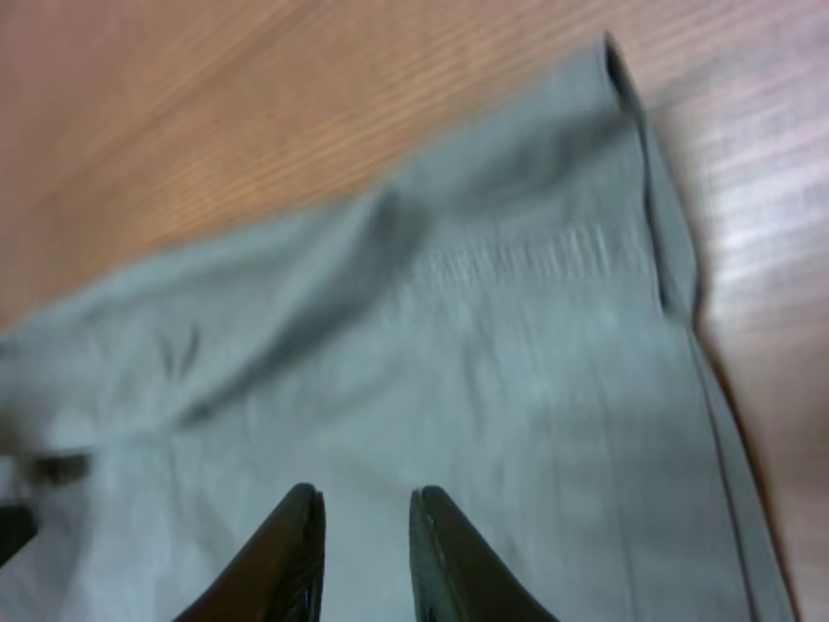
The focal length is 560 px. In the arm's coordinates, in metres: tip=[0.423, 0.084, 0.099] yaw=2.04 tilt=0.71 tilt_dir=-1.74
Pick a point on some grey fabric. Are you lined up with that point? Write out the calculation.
Grey fabric: pixel (422, 336)
Spot straight below the gripper: (555, 408)
Error right in the image: about -0.051 m
Error up in the image: about 0.021 m
Image right, in the arm's axes = (cos(yaw), sin(yaw)) = (cos(2.04), sin(2.04)) = (-0.452, 0.892)
Image up, in the arm's axes = (-sin(yaw), cos(yaw)) = (-0.892, -0.452)
Move = error right * image right + error up * image up = -0.051 * (-0.452, 0.892) + 0.021 * (-0.892, -0.452) = (0.004, -0.055) m
Goal = tip + move = (0.423, 0.084) + (0.004, -0.055) = (0.427, 0.029) m
Length of the move = sqrt(0.004^2 + (-0.055)^2) = 0.055 m
Lined up (within 0.02 m)? 0.055 >= 0.02, so no
